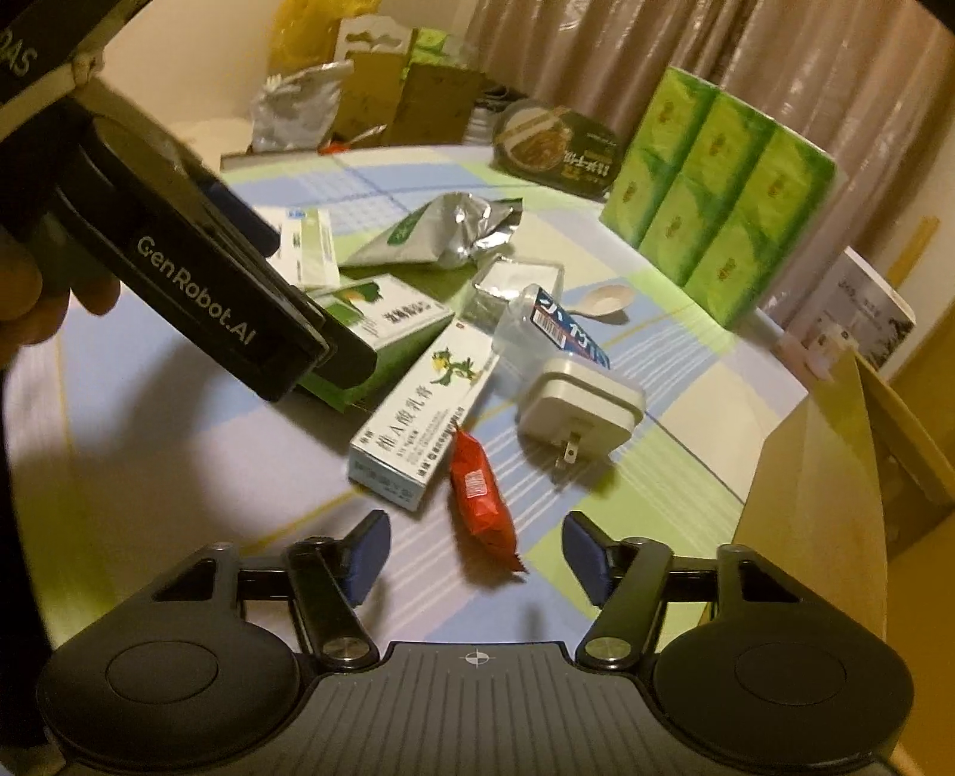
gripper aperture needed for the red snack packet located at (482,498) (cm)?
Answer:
2.0
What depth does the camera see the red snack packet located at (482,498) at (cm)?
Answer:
19.1
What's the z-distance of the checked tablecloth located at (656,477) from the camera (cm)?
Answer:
28.8
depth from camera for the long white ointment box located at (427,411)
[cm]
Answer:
22.6
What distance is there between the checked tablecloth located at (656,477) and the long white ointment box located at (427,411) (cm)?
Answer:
16.7
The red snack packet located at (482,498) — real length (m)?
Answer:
0.066
